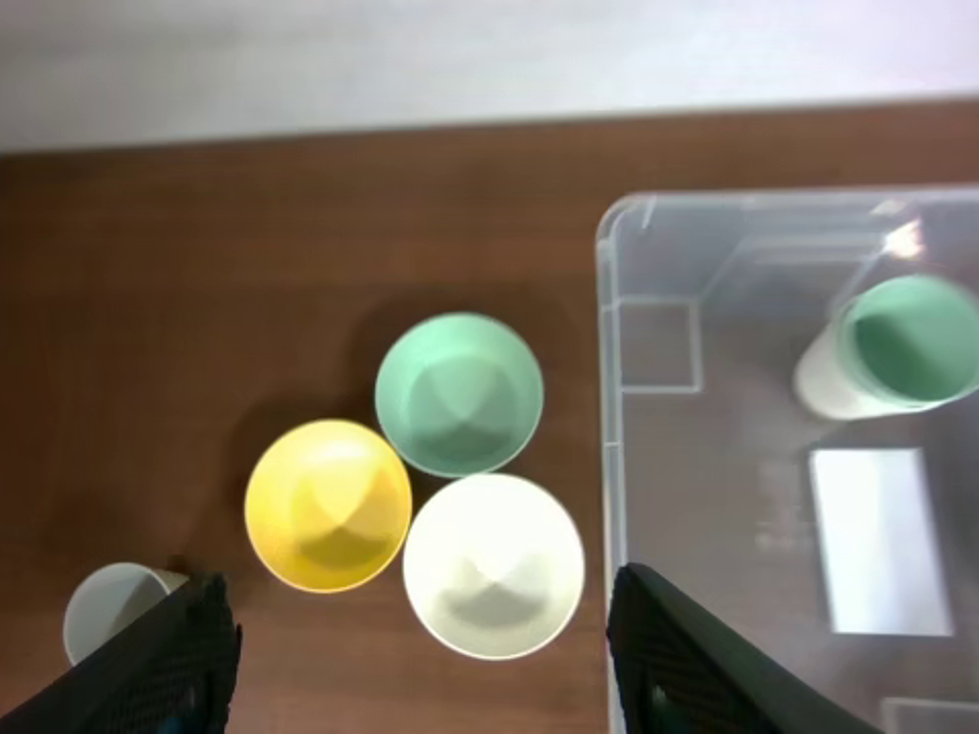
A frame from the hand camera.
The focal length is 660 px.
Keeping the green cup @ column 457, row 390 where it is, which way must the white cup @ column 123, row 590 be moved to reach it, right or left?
Right
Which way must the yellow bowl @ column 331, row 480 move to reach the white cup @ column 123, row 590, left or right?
Left
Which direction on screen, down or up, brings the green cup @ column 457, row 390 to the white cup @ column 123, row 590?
Down
